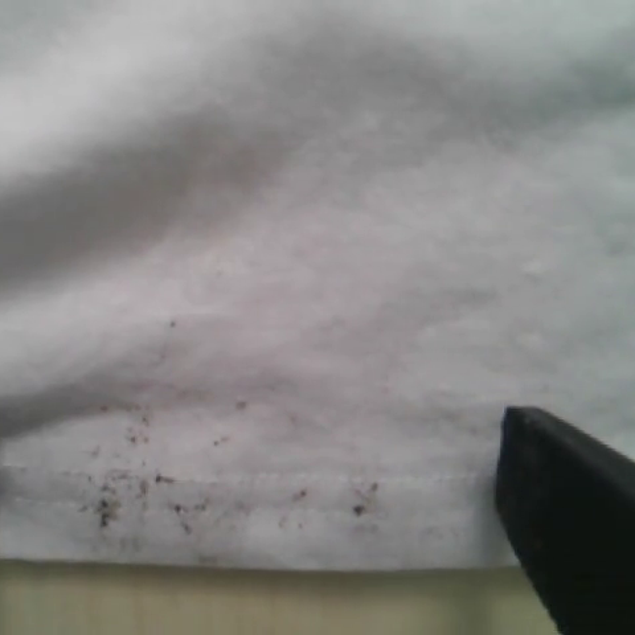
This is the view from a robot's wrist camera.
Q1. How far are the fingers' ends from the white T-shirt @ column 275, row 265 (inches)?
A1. roughly 1.5 in

